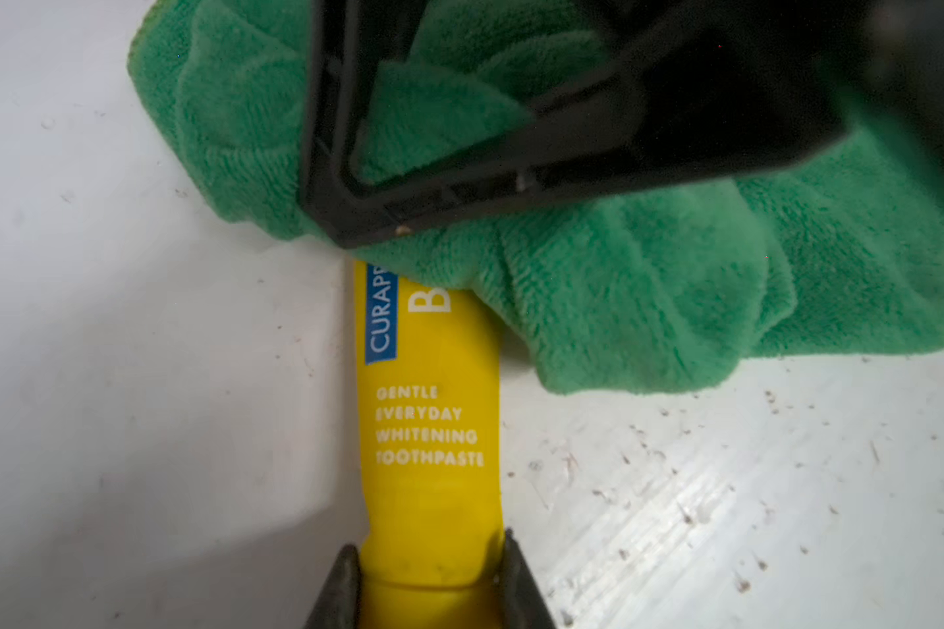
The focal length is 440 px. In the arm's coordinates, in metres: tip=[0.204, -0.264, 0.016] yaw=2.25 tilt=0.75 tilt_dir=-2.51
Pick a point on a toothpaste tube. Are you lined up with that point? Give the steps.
Toothpaste tube: at (431, 416)
Going straight down, the gripper lands at: (418, 562)
Error right in the image ~ 0.002 m
Error up in the image ~ 0.028 m
Image right, in the arm's axes = (cos(yaw), sin(yaw)) = (cos(2.25), sin(2.25)) = (-0.628, 0.778)
Image up, in the arm's axes = (-sin(yaw), cos(yaw)) = (-0.778, -0.628)
Move = error right * image right + error up * image up = 0.002 * (-0.628, 0.778) + 0.028 * (-0.778, -0.628) = (-0.023, -0.016) m
Goal = tip + move = (0.204, -0.264) + (-0.023, -0.016) = (0.181, -0.280) m
Length of the move = sqrt((-0.023)**2 + (-0.016)**2) = 0.028 m
Lined up (within 0.02 m)? 0.028 >= 0.02, so no
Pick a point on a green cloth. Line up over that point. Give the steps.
Green cloth: at (643, 287)
Going straight down, the gripper lands at: (418, 562)
Error right in the image ~ 0.038 m
Error up in the image ~ 0.047 m
Image right, in the arm's axes = (cos(yaw), sin(yaw)) = (cos(2.25), sin(2.25)) = (-0.628, 0.778)
Image up, in the arm's axes = (-sin(yaw), cos(yaw)) = (-0.778, -0.628)
Move = error right * image right + error up * image up = 0.038 * (-0.628, 0.778) + 0.047 * (-0.778, -0.628) = (-0.060, 0.000) m
Goal = tip + move = (0.204, -0.264) + (-0.060, 0.000) = (0.144, -0.264) m
Length of the move = sqrt((-0.060)**2 + 0.000**2) = 0.060 m
Lined up before moving (within 0.02 m)? 0.060 >= 0.02, so no
